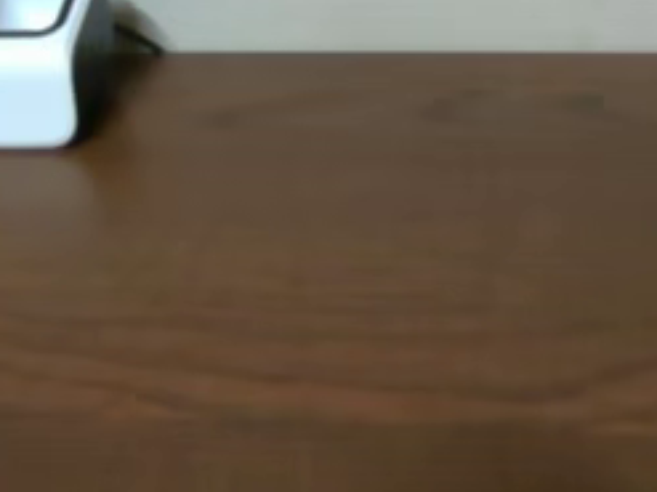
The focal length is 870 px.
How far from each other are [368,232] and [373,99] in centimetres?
14.9

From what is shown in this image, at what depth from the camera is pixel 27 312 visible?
38.8 cm

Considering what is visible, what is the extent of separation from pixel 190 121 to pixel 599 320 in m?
0.283

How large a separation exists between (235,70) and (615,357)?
345 millimetres

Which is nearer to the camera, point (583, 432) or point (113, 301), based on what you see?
point (583, 432)

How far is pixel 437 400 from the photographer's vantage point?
33.5 centimetres

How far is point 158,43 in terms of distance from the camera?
62.1cm

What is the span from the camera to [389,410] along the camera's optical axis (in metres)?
0.331

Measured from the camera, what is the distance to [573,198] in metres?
0.446

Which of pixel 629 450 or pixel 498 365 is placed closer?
pixel 629 450

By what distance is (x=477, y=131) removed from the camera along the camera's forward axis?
51.0cm

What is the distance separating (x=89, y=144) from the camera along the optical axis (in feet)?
1.680

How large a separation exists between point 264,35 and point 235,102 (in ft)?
0.268

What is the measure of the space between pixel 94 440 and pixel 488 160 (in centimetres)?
26.3

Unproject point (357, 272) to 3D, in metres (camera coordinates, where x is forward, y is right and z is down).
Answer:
(0.402, 0.014, 0.012)

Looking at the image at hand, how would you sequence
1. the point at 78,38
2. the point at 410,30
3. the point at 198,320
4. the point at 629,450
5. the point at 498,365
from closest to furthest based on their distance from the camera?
the point at 629,450, the point at 498,365, the point at 198,320, the point at 78,38, the point at 410,30

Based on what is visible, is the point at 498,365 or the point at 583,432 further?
the point at 498,365

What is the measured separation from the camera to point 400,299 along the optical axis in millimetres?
384

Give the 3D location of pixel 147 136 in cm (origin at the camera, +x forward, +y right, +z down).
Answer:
(51.9, -10.9, -6.6)

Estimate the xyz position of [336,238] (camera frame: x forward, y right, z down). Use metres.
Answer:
(0.425, 0.004, -0.004)

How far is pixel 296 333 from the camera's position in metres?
0.369

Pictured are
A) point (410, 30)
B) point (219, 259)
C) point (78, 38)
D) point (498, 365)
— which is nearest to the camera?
point (498, 365)

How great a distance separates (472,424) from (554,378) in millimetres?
41
